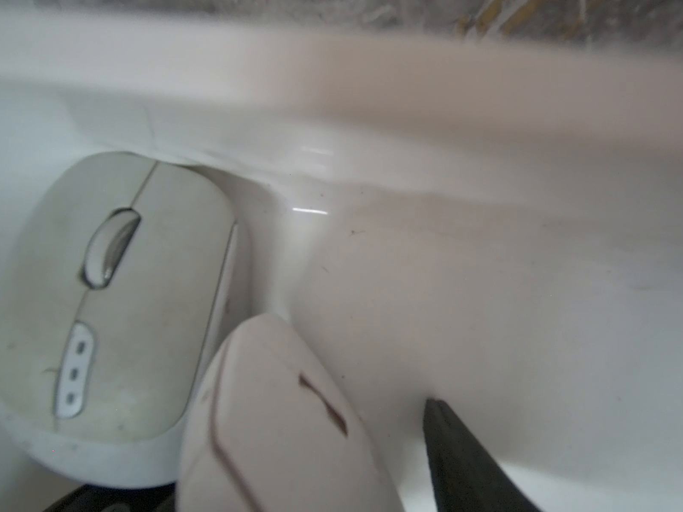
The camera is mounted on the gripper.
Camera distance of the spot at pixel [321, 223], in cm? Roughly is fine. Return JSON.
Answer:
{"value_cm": 9}
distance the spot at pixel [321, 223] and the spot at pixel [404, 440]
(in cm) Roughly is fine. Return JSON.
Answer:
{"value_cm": 8}
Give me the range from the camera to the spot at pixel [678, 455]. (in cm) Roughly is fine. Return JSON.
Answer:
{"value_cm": 8}
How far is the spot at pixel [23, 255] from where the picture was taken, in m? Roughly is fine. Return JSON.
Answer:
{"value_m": 0.08}
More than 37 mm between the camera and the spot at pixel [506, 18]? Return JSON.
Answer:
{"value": true}
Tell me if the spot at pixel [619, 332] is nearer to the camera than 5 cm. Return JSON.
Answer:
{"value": false}
